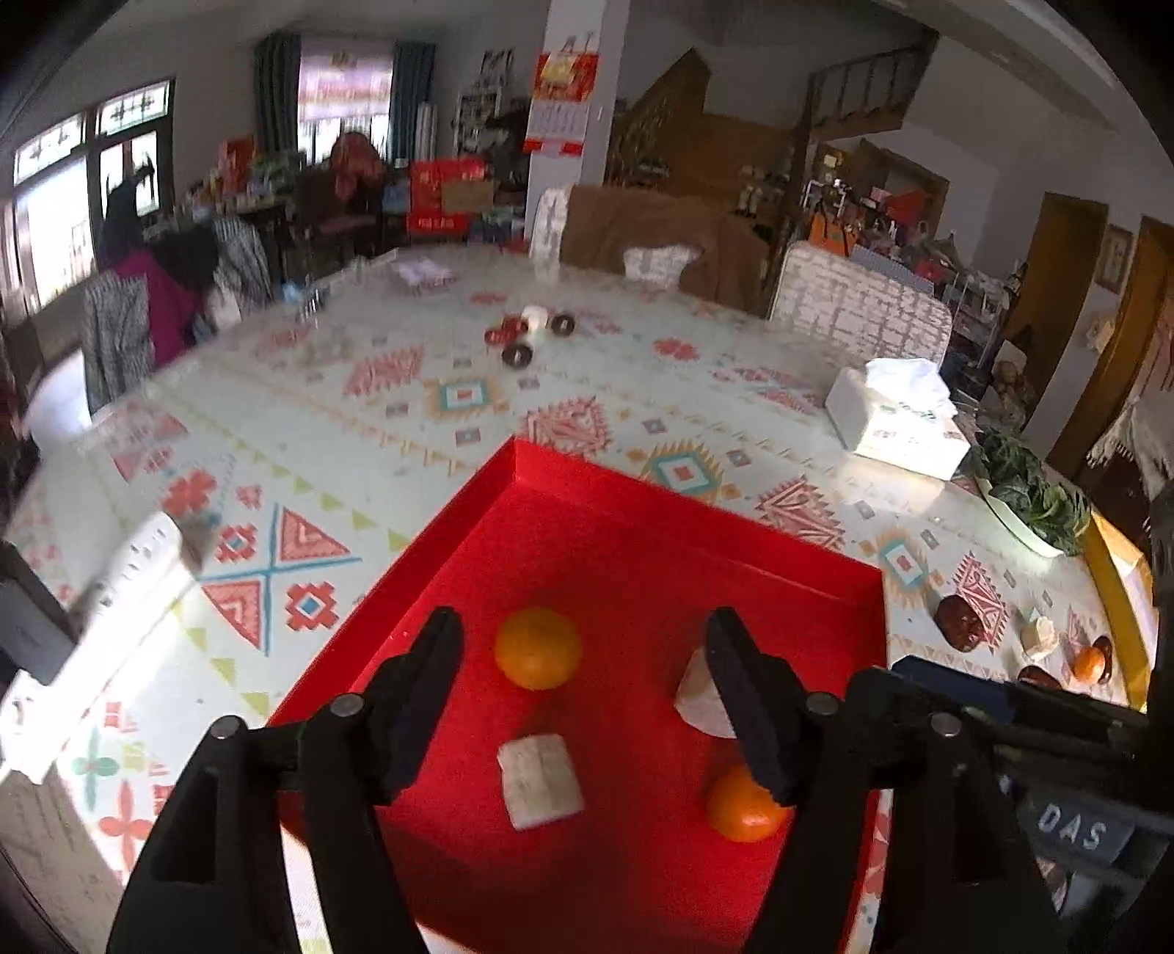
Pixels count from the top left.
- For grasp planning, which is the physically smaller object: the tissue box at pixel (878, 428) or the round tangerine at pixel (536, 650)? Return JSON.
- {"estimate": "round tangerine"}
- Look at the tissue box at pixel (878, 428). Is the round tangerine at pixel (536, 650) farther from the camera than that, or closer? Return JSON.
- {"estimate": "closer"}
- The round tangerine at pixel (536, 650) is the target. Which way does the tissue box at pixel (878, 428) have to move in the image to reach it, right or left? Return JSON.
- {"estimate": "left"}
- Getting the tissue box at pixel (878, 428) to the red tray at pixel (637, 561) means moving it which way on screen, right or left? Return JSON.
- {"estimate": "left"}
- Which way, up or down in the image, would the tissue box at pixel (878, 428) have to slide to end up at the round tangerine at pixel (536, 650)? Return JSON.
- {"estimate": "down"}
